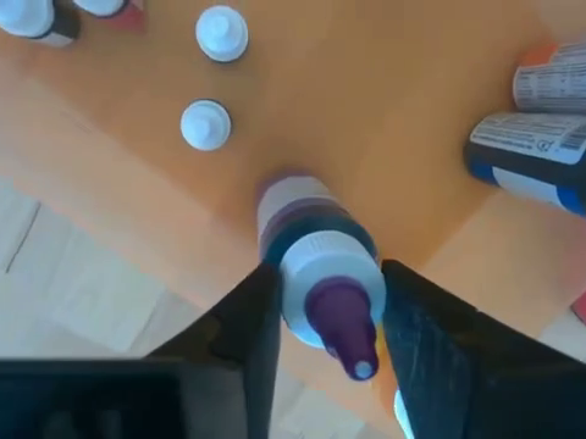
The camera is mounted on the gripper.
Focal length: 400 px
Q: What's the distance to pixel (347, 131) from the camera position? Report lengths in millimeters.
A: 179 mm.
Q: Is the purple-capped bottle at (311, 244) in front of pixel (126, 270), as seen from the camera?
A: Yes.
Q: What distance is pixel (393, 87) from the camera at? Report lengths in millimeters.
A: 176 mm.
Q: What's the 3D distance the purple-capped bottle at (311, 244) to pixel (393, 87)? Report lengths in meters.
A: 0.109 m.
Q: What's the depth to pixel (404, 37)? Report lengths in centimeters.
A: 17.1 cm.
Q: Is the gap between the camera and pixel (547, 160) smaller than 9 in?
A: Yes.
